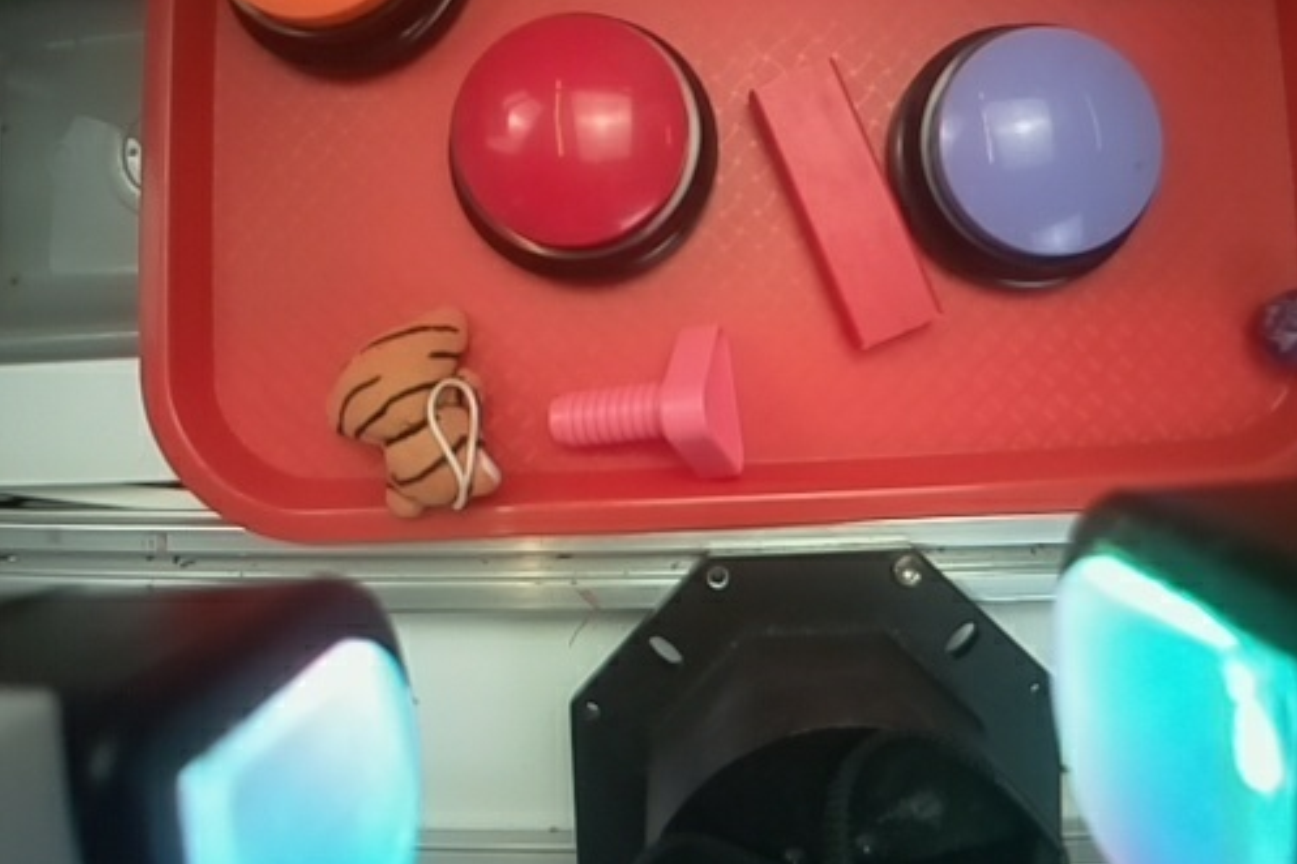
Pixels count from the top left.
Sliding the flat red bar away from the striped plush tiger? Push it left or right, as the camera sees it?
right
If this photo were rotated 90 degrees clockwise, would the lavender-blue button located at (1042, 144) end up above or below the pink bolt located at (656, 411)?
below
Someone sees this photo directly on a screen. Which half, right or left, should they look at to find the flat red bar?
right
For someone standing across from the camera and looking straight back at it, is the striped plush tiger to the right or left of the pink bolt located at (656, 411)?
right
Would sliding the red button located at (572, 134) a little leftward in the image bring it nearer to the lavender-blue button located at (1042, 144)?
no
